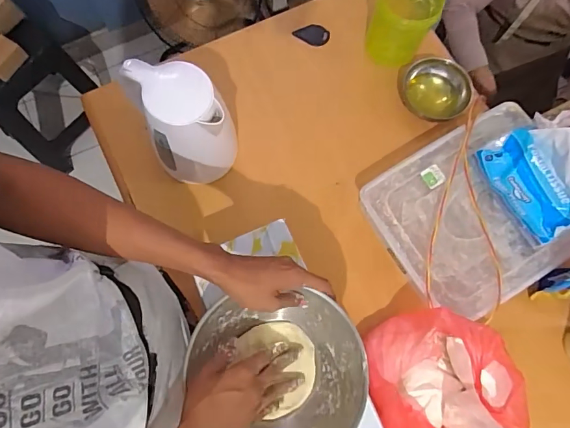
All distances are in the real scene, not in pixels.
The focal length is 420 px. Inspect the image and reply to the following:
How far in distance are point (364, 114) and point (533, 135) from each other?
304 mm

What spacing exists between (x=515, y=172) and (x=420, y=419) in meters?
0.419

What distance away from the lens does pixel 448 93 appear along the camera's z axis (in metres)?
0.818

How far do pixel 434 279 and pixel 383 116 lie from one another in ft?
1.109

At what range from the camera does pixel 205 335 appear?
540 millimetres

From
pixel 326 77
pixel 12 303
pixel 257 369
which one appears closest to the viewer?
pixel 12 303

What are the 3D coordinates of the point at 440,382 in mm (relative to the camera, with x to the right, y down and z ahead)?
(253, 274, 701)

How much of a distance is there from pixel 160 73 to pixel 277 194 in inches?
12.53

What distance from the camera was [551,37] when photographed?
123.8cm

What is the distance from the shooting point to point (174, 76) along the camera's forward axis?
623 millimetres

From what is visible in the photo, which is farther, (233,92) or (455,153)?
(233,92)

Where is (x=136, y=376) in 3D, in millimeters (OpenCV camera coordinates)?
(-137, 149, 388)

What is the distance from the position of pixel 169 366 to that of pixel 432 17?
2.333ft

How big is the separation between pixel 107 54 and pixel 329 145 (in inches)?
49.63

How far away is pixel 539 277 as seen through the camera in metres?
0.715

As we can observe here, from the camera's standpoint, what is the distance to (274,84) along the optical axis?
883 mm

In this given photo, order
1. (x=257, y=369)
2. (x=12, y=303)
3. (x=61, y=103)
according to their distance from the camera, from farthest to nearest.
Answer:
(x=61, y=103)
(x=257, y=369)
(x=12, y=303)

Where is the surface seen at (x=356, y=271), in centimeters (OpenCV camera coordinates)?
(14.3, 11.5, 85.7)

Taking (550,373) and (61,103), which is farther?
(61,103)

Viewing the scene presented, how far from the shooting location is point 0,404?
0.263 meters

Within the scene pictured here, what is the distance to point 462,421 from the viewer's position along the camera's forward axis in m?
0.641

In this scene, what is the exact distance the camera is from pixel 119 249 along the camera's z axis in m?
0.450

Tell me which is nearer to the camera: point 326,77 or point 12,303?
point 12,303
